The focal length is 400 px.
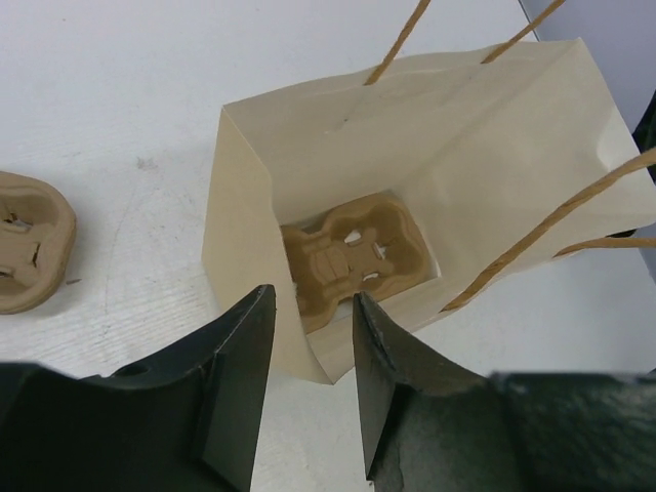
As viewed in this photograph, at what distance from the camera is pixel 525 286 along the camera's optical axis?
1.678 feet

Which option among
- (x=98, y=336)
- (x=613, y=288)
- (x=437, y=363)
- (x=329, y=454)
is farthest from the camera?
(x=613, y=288)

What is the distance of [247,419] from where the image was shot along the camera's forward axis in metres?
0.106

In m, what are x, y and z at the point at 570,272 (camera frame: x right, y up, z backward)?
(0.330, -0.029, -0.540)

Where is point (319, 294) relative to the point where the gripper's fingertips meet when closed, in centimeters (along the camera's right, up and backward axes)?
(-0.1, -2.4, -22.9)

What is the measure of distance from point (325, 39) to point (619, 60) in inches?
17.90

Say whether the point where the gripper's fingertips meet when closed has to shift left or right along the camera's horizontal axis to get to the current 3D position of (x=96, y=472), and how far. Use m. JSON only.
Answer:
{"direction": "left", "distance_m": 0.021}

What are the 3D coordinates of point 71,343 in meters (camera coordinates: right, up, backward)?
(-0.221, -0.081, -0.346)

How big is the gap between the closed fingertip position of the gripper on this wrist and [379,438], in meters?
0.076

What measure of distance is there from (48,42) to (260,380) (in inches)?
17.65

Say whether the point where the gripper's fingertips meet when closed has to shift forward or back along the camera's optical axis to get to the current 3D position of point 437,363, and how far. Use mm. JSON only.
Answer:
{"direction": "back", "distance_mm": 69}

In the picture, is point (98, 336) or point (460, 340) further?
point (460, 340)

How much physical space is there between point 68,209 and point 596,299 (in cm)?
62.4

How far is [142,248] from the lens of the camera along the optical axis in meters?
0.382

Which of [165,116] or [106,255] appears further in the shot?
[165,116]

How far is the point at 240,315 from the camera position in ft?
0.364

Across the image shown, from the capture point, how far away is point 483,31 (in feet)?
1.962

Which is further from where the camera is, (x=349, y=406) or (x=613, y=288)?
(x=613, y=288)

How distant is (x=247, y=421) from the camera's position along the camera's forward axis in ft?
0.348

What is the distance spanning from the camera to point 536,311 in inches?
19.98

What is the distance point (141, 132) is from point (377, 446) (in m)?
0.413

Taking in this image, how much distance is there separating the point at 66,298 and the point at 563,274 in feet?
1.895

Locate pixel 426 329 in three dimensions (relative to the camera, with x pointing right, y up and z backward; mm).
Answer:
(114, -89, -454)

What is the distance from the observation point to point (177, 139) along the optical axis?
417 mm

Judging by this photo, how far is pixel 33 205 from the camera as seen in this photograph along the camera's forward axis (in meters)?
0.322

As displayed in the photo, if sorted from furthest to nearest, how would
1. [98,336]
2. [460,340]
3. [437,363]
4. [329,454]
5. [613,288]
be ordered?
[613,288] > [460,340] > [329,454] > [98,336] > [437,363]

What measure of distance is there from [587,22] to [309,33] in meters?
0.456
